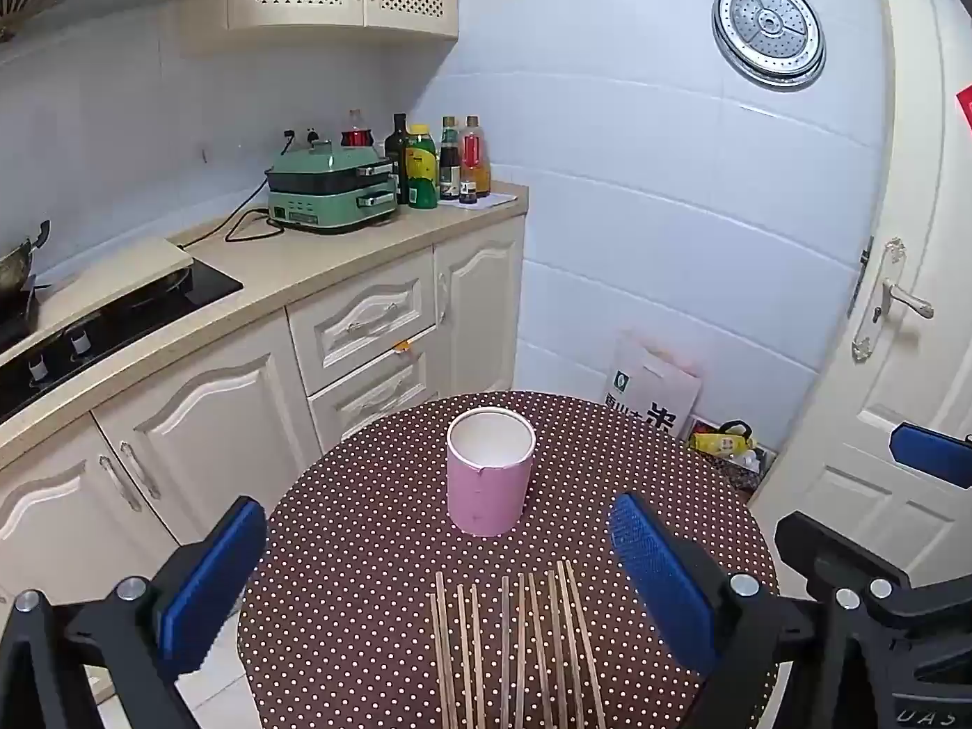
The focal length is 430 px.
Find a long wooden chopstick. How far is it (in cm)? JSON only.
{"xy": [595, 689], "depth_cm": 27.3}
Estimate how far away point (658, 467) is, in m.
0.469
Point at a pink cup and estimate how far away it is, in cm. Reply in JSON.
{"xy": [491, 444], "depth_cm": 41.6}
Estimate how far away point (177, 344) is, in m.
0.588
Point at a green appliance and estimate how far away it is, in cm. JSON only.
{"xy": [325, 187], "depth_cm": 86.8}
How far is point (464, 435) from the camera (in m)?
0.409
